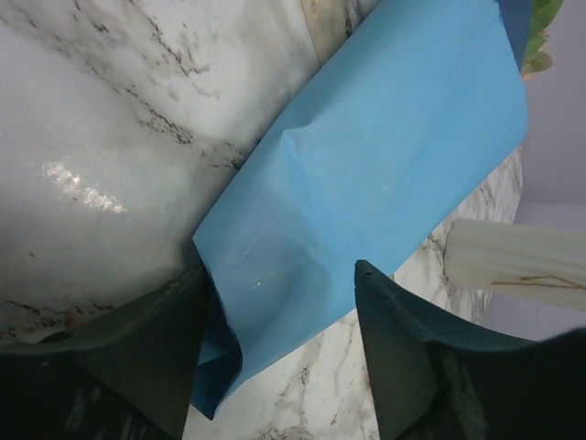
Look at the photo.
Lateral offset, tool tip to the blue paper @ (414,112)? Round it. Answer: Looks like 7 cm right.
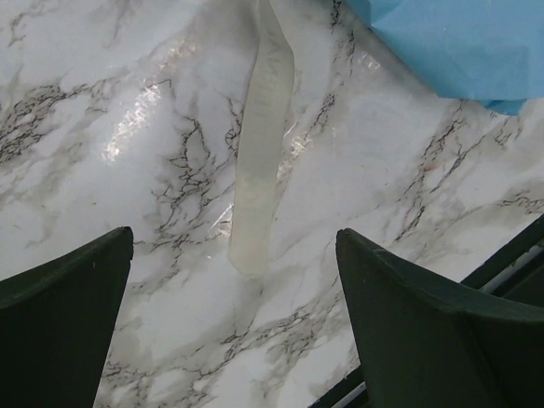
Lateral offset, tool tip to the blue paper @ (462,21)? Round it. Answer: Looks like 11 cm right.
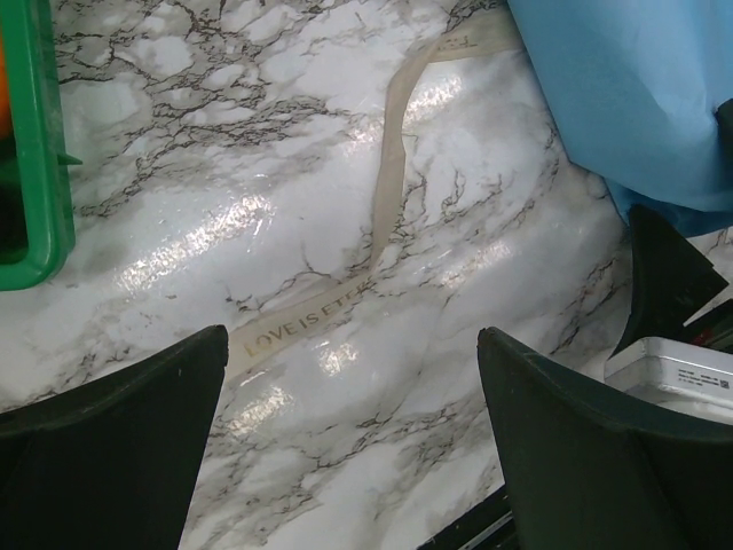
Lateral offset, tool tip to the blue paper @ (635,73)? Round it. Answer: Looks like 15 cm right.
